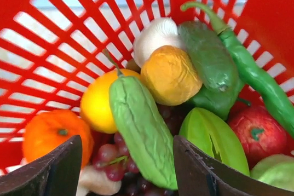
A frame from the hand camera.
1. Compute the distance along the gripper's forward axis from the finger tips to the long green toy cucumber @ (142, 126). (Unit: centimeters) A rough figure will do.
~4 cm
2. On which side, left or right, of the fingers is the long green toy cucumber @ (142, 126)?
right
